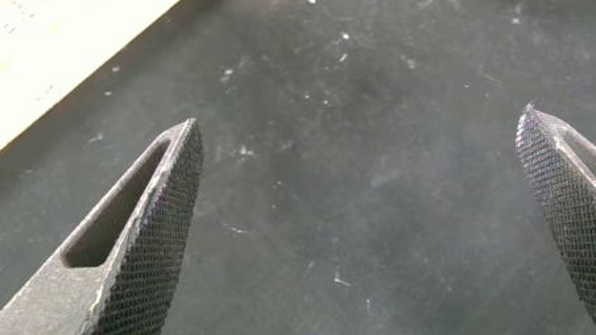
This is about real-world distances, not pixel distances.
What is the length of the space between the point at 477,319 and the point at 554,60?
0.187 meters

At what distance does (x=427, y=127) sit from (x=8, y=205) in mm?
281

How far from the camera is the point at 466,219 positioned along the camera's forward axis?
27.5cm

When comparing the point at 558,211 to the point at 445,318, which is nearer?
the point at 558,211

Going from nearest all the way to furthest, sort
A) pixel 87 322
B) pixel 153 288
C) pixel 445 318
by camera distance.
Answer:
pixel 87 322 < pixel 153 288 < pixel 445 318

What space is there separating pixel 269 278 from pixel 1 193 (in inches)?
7.23

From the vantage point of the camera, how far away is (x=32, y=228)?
0.939 feet

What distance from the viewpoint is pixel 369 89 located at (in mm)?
290

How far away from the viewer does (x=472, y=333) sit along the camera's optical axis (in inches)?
10.54

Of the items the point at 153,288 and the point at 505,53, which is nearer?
the point at 153,288

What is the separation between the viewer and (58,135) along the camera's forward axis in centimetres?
29.4

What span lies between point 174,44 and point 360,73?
0.132 m

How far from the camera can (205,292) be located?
278 mm

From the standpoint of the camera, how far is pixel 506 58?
28.9 cm

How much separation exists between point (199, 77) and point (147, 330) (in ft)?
0.762

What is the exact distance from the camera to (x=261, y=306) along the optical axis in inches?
10.86

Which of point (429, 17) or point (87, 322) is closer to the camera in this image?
point (87, 322)

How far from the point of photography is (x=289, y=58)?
29.5 centimetres

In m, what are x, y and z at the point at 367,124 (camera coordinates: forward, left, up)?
(0.287, -0.048, 0.029)

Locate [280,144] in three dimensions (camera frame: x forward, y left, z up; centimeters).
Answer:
(28.8, 1.1, 1.6)

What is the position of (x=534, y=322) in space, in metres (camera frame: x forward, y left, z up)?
(0.266, -0.151, -0.099)

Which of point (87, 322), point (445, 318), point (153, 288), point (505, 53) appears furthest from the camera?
point (505, 53)

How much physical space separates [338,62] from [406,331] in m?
0.183
